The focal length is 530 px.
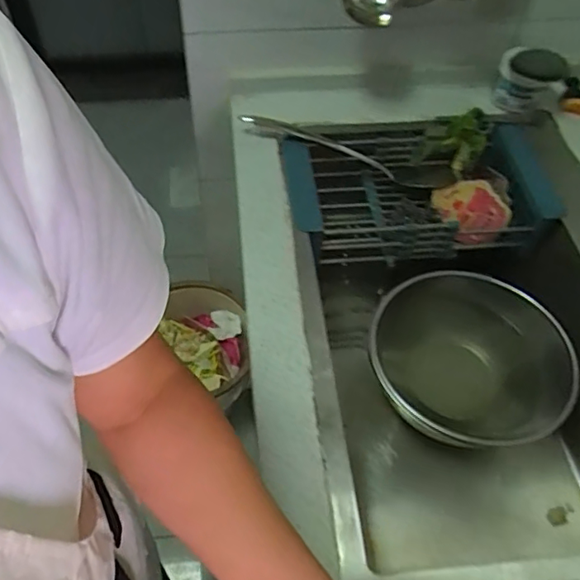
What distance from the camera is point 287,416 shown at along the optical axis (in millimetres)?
558

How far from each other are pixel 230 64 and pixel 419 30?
303 millimetres

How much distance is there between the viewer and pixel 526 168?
2.878 feet

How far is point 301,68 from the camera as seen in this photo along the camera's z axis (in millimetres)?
853

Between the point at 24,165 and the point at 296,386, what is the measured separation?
0.437 m

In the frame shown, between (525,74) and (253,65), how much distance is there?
1.399 feet

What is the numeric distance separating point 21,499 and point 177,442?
15.0 centimetres

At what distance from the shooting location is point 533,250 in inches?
30.26

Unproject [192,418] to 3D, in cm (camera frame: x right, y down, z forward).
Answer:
(-6.9, 9.0, 37.0)

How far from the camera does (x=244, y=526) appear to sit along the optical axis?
14.20 inches

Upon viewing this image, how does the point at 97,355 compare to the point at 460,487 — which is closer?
the point at 97,355

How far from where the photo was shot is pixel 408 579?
488 mm

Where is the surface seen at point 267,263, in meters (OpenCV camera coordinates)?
(-0.030, -0.035, 0.677)

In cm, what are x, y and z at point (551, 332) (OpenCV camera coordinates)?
(34.4, 5.6, 72.2)

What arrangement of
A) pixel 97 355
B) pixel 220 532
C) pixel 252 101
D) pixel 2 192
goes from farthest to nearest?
pixel 252 101, pixel 220 532, pixel 97 355, pixel 2 192

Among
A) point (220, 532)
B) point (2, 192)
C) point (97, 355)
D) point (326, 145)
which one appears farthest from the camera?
point (326, 145)

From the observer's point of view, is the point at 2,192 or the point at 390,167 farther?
the point at 390,167

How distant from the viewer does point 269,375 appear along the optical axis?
0.591 meters

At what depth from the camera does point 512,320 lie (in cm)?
75.8

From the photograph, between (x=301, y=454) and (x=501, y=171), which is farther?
(x=501, y=171)

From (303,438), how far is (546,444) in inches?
15.10

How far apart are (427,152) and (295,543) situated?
674mm

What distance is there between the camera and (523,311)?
0.747 metres
